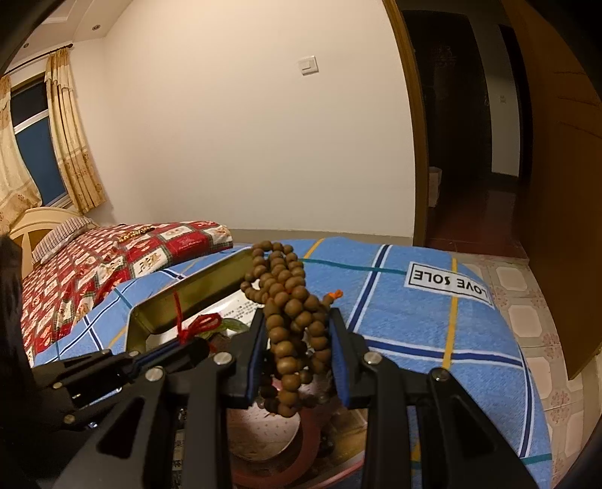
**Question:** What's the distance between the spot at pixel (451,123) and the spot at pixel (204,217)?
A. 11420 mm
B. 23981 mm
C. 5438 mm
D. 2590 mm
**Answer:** D.

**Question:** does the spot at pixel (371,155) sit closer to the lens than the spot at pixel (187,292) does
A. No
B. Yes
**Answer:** A.

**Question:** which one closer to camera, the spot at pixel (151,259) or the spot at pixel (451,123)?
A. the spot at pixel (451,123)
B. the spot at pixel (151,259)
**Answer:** B.

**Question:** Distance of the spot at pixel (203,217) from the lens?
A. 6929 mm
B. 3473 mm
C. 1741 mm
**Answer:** C.

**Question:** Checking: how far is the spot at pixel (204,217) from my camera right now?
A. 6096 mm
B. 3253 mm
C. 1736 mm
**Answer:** C.

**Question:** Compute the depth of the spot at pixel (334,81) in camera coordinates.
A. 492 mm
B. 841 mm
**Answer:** B.

